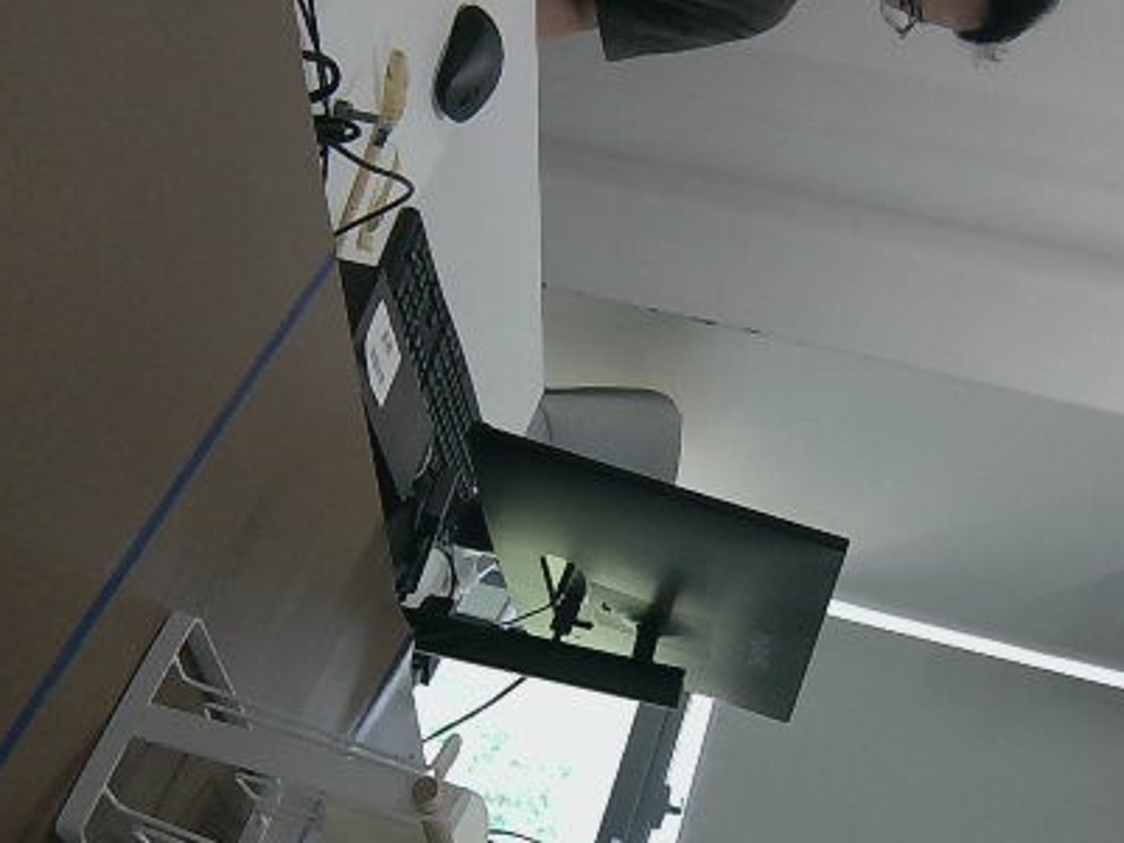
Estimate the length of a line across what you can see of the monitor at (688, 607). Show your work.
Actual size ~ 31.2 cm
Edges: (491, 547), (813, 646)
Apparent size = sqrt((813 - 491)**2 + (646 - 547)**2) = 337 px
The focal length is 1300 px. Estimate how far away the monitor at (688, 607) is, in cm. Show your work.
Depth = focal length * actual size / apparent size = 1300 * 31.2 / 337 = 120.4 cm
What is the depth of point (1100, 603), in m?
2.74
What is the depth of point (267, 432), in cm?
75.3
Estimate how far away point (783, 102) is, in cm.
263.3
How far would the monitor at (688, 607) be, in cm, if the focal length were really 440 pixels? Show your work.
Depth = focal length * actual size / apparent size = 440 * 31.2 / 337 = 40.7 cm
